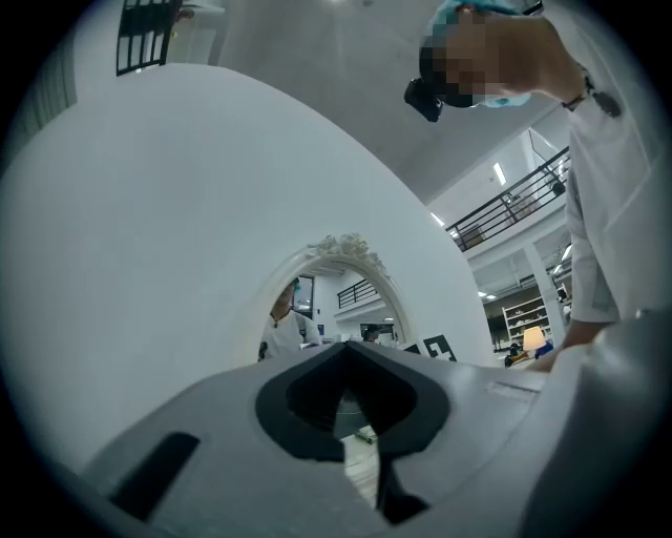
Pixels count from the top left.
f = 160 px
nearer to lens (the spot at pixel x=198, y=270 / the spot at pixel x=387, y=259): the spot at pixel x=198, y=270
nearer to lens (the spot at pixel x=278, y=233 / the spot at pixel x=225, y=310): the spot at pixel x=225, y=310
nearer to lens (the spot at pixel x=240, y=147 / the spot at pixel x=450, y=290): the spot at pixel x=240, y=147
